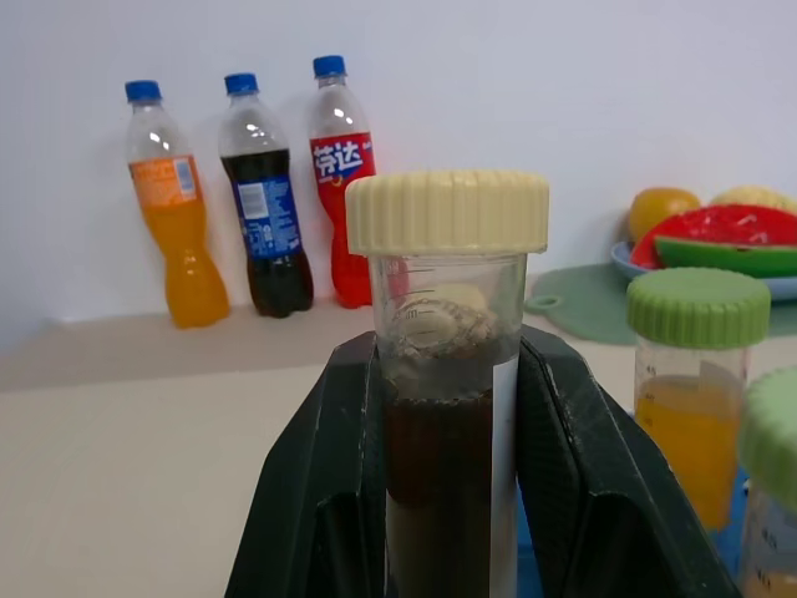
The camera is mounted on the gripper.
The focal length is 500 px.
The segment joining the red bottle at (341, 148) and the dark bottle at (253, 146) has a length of 88 millimetres.
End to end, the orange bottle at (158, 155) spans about 247 millimetres.
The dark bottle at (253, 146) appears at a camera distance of 482 millimetres.
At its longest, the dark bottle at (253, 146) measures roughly 241 millimetres.
